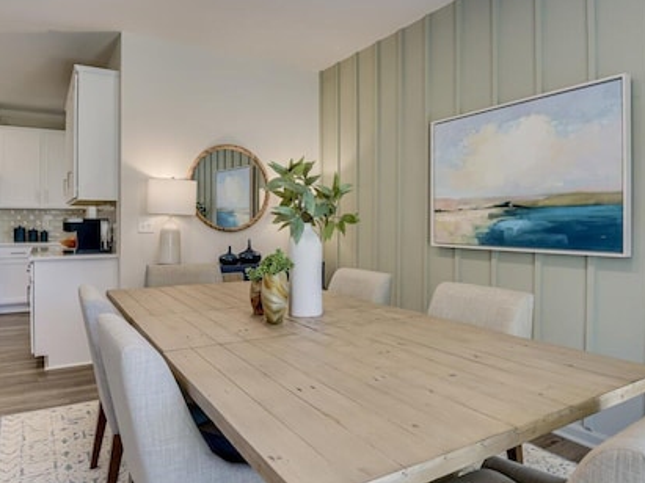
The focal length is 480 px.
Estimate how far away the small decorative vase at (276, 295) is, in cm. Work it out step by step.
Opposite edges: (276, 273), (276, 324)
Physical size ≈ 19.4 cm
Size in the image = 324 − 273 = 51 px
Depth = focal length × physical size / size in the image = 480 × 19.4 / 51 = 182.6 cm
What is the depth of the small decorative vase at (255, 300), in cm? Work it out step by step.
Opposite edges: (255, 280), (257, 316)
Physical size ≈ 14.9 cm
Size in the image = √((257 − 255)² + (316 − 280)²) = 36 px
Depth = focal length × physical size / size in the image = 480 × 14.9 / 36 = 198.7 cm
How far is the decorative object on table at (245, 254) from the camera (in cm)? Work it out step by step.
Opposite edges: (226, 255), (261, 255)
Physical size ≈ 30.1 cm
Size in the image = 261 − 226 = 35 px
Depth = focal length × physical size / size in the image = 480 × 30.1 / 35 = 412.8 cm
